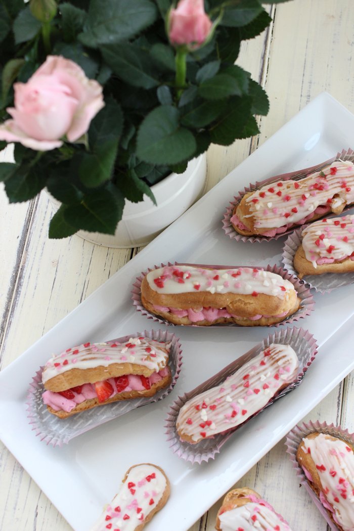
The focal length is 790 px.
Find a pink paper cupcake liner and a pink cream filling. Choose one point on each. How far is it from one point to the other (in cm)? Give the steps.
Pink paper cupcake liner: at (276, 269), depth ≈ 53.1 cm
Pink cream filling: at (208, 314), depth ≈ 52.2 cm
Offset across the image ≈ 5.5 cm
Depth offset = 53.1 - 52.2 = 0.9 cm
Distance = sqrt(offset across the image^2 + depth offset^2) = sqrt(5.5^2 + 0.9^2) = 5.6 cm
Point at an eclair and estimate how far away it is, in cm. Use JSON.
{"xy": [218, 296], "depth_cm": 51.5}
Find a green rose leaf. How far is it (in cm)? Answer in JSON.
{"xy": [102, 146], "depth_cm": 38.3}
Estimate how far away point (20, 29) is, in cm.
38.1
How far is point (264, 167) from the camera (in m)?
0.548
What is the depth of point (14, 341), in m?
0.557
